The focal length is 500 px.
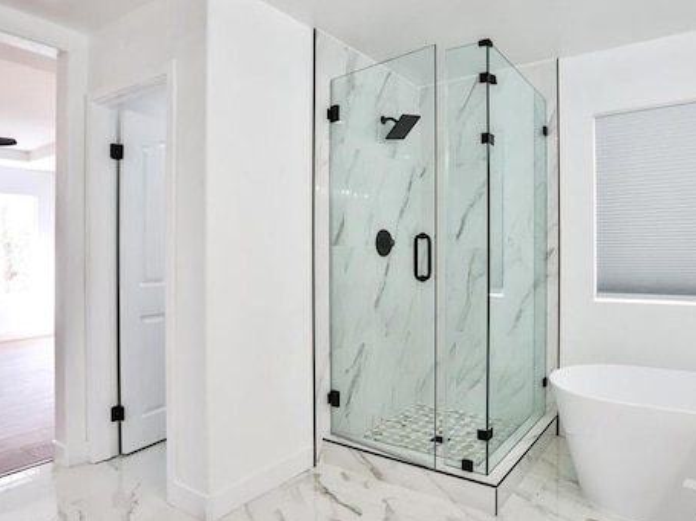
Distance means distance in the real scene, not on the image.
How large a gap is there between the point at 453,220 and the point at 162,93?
179 cm

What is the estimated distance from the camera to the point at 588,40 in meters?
2.75

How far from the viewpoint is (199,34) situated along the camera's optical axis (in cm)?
229

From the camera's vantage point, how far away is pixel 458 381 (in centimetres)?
252

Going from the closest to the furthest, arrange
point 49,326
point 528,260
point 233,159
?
point 233,159, point 528,260, point 49,326

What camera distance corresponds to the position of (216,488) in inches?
90.0

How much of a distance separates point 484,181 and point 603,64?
1271mm

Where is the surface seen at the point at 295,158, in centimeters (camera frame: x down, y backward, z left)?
(-54, -269, 27)

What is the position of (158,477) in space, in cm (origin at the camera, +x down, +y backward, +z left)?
(114, -271, 99)

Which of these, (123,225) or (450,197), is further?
(123,225)

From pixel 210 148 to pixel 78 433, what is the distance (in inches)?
71.8

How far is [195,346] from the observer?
2.31 metres

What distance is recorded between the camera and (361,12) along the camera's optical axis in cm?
254

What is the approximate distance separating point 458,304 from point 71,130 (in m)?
2.31

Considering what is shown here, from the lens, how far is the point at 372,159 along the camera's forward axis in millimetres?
2972

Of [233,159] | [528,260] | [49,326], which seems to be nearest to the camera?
[233,159]

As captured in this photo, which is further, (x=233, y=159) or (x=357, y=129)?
(x=357, y=129)

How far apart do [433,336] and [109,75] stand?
234 cm

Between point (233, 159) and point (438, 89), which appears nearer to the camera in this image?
point (233, 159)

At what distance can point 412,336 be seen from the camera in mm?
3128

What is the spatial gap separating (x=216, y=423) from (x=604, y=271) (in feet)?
7.72

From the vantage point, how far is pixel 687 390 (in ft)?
8.11

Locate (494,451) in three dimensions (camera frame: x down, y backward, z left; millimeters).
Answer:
(947, -2427, -730)
